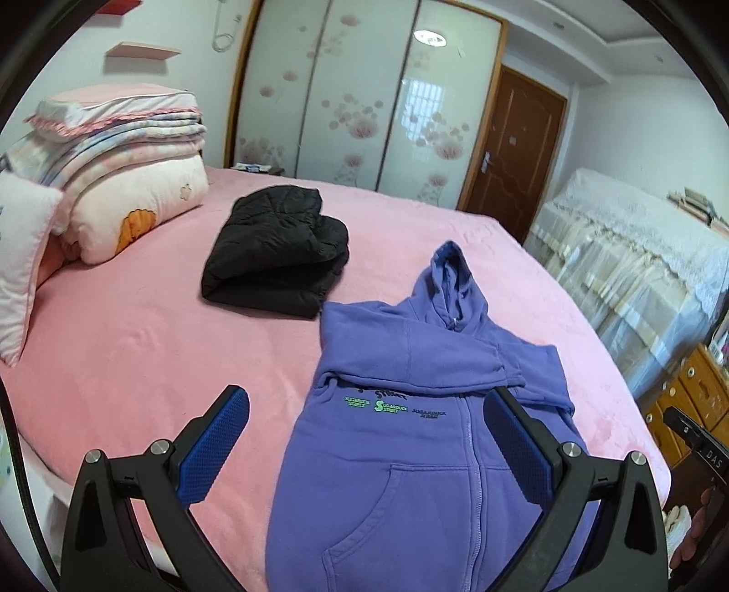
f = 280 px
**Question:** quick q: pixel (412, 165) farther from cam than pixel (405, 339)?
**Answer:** Yes

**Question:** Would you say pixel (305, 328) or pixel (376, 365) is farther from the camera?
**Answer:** Pixel (305, 328)

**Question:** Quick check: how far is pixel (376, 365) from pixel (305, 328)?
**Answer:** 15.6 cm

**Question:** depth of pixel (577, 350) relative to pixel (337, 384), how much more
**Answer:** 19.2 cm

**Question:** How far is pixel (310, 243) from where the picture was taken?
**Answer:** 46.3 cm

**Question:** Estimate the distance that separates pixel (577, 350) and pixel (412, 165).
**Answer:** 189.9 cm

